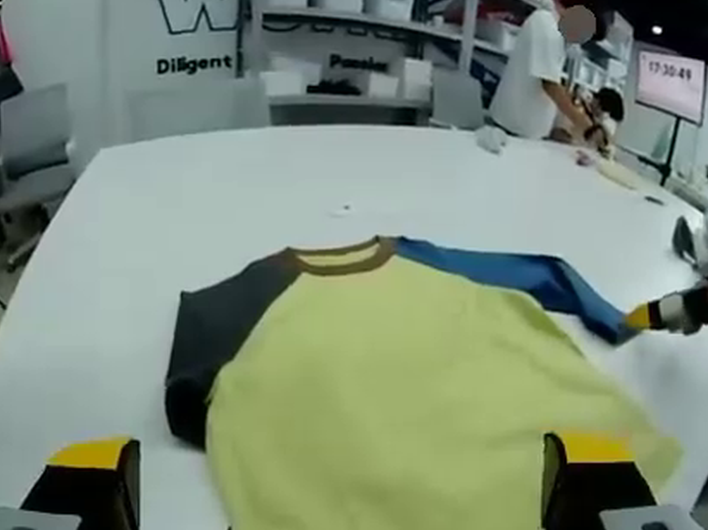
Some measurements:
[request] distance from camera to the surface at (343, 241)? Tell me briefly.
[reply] It's roughly 18 inches from the lens.
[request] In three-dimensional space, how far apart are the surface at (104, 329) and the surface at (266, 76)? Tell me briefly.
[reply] Around 77 inches, point to point.
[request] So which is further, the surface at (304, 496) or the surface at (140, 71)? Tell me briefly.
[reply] The surface at (140, 71) is the farther one.
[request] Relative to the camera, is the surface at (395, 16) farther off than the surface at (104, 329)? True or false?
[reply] true
